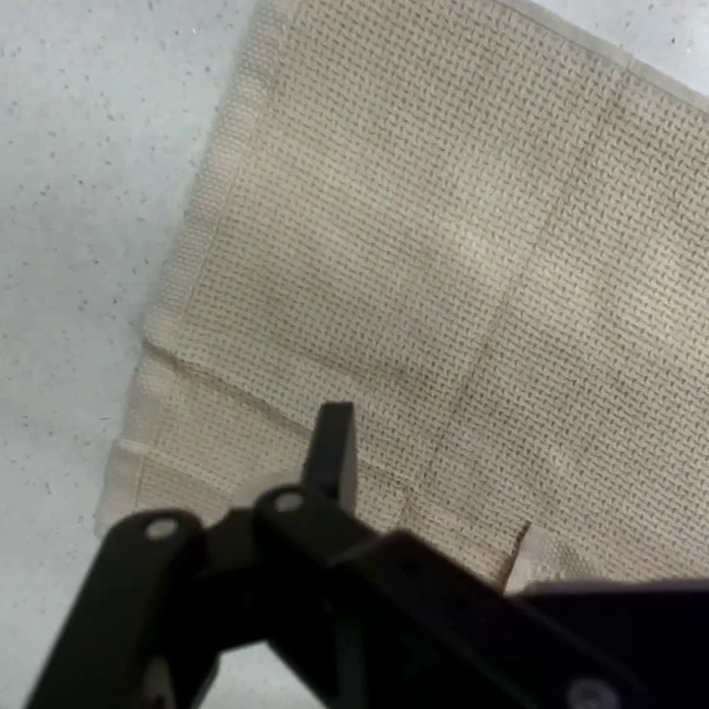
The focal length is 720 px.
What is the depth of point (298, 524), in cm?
10.5
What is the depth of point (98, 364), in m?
0.378
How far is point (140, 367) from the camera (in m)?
0.373
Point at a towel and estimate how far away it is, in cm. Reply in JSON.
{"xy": [507, 267], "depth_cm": 33.8}
